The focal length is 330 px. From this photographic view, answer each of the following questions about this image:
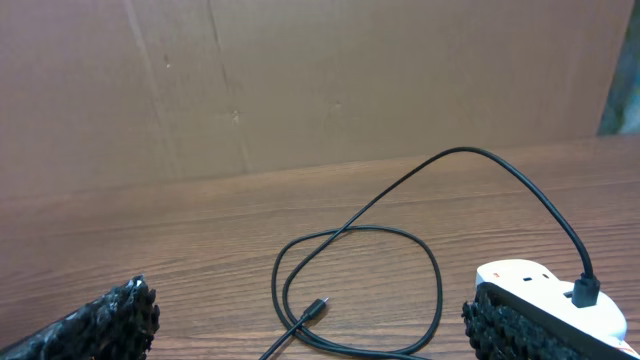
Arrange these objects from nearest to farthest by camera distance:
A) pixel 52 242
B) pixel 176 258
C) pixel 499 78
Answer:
pixel 176 258 < pixel 52 242 < pixel 499 78

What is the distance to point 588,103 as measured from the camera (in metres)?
0.58

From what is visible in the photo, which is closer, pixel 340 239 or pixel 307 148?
pixel 340 239

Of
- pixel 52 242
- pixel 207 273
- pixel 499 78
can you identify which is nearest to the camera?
pixel 207 273

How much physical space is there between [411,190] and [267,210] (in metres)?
0.23

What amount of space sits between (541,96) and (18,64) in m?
0.94

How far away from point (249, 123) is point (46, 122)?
39.7 cm

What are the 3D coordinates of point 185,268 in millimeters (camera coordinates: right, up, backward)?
(-166, -114, -408)

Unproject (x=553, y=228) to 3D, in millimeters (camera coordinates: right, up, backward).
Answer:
(284, -60, -387)

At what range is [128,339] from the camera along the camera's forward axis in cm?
8.0

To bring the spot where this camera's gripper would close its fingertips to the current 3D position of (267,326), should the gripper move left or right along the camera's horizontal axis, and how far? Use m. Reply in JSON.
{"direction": "left", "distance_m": 0.048}

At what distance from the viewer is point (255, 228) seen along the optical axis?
1.536 feet

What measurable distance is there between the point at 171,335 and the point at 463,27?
60.1 centimetres

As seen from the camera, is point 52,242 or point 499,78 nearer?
point 52,242

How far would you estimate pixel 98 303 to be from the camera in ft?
0.25

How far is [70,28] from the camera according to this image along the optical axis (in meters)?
0.55

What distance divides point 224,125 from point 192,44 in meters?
0.15

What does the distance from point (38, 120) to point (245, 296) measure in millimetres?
586

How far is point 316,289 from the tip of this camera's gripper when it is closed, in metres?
0.27

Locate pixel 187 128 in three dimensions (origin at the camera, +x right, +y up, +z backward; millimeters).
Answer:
(-248, 96, -620)

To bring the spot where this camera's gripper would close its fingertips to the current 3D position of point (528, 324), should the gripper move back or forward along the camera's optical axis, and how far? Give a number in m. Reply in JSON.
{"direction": "back", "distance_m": 0.024}

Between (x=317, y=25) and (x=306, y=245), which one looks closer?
(x=306, y=245)

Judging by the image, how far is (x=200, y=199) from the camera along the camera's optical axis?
0.57m

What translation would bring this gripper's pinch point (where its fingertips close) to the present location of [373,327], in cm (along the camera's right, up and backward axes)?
(5.2, -10.2, -20.3)

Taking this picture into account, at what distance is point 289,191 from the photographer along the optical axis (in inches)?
21.97

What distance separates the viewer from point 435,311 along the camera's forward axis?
303 millimetres

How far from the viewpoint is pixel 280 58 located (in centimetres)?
56.4
